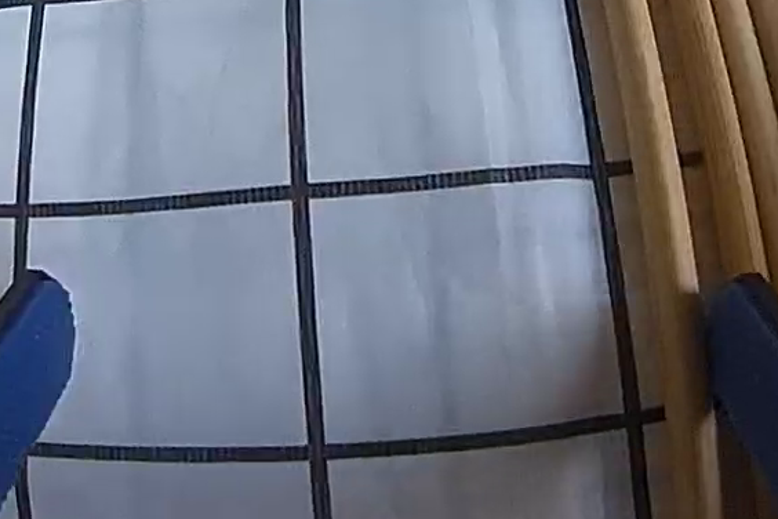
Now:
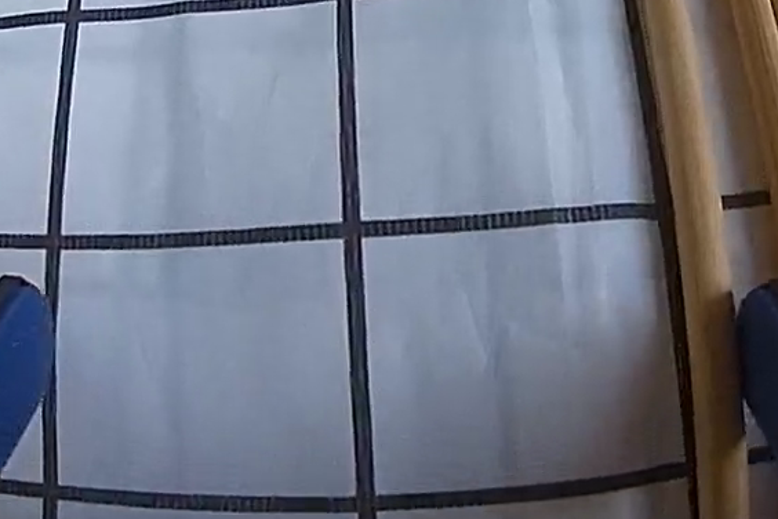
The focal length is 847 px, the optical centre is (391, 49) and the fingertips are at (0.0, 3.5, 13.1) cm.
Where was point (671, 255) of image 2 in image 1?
[607, 213]
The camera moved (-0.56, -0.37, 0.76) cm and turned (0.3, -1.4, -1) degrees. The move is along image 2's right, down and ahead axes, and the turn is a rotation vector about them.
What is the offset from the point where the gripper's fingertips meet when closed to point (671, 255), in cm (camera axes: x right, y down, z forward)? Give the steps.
Match in image 1: (607, 213)
Lens distortion: too large to triangulate
Estimated depth ~ 11.7 cm
Right of the camera ~ 4.1 cm
Down from the camera ~ 3.0 cm
From the fingertips = (right, down, depth) - fingertips = (4.1, 3.0, 11.7) - (0.0, 3.5, 13.1) = (4.1, -0.5, -1.4) cm
Would closing now pinch that exact spot? maybe
